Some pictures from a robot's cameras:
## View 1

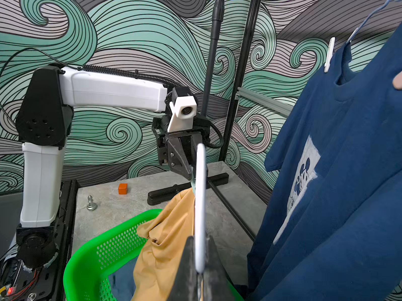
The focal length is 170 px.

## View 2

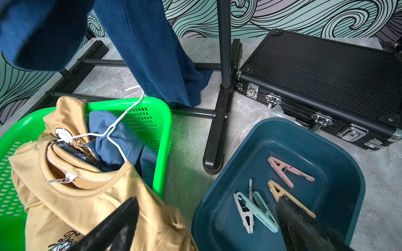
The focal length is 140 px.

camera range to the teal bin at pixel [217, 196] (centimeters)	24.8
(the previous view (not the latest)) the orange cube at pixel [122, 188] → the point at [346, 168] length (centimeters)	68.4
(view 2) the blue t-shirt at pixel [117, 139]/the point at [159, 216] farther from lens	blue t-shirt at pixel [117, 139]
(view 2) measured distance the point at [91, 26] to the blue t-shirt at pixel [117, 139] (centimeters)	73.2
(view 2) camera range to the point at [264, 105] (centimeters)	36.2
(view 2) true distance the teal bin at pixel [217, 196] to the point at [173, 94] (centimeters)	19.0
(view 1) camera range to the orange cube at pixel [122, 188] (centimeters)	66.7
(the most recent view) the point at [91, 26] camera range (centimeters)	67.8
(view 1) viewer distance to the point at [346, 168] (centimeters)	17.7
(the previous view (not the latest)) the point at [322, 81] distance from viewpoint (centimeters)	35.3
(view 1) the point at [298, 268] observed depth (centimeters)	15.3
